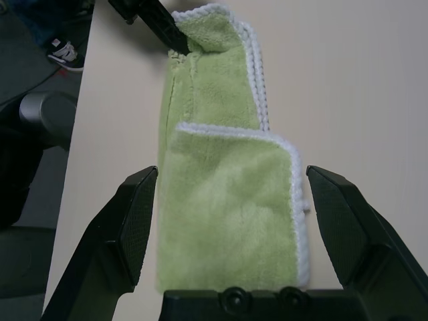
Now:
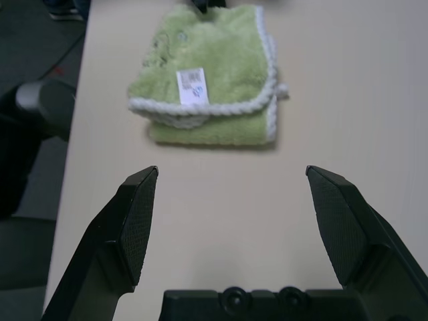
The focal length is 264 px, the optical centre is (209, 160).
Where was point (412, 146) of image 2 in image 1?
[407, 156]
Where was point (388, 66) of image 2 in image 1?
[380, 77]
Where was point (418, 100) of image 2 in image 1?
[410, 110]
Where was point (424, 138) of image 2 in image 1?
[419, 147]
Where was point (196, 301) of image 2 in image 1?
on the gripper
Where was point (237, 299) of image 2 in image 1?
on the gripper
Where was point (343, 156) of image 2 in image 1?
[339, 169]
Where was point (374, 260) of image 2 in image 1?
on the gripper
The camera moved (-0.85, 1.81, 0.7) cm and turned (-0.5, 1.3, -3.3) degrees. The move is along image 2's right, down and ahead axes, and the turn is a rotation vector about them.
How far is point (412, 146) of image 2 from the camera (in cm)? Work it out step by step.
Match in image 1: (407, 156)
Lens distortion: small
With the camera's turn undone = (407, 156) rotated by (0.5, -1.3, 3.3) degrees = (398, 165)
Disparity in y = 165 - 146 = 19 px
Pixels from centre = 165 - 160 = 5 px
Depth = (focal length · move down - pixels from centre · move ahead) / disparity = (264 · 1.81 - 5 · 0.7) / 19 = (477.84 - 3.5) / 19 = 474.34 / 19 = 25.0 cm
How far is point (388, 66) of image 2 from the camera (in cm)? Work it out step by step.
Match in image 1: (380, 77)
Lens distortion: small
With the camera's turn undone = (380, 77) rotated by (0.5, -1.3, 3.3) degrees = (377, 85)
Disparity in y = 85 - 66 = 19 px
Pixels from centre = 85 - 160 = -75 px
Depth = (focal length · move down - pixels from centre · move ahead) / disparity = (264 · 1.81 - (-75) · 0.7) / 19 = (477.84 - (-52.5)) / 19 = 530.34 / 19 = 27.9 cm
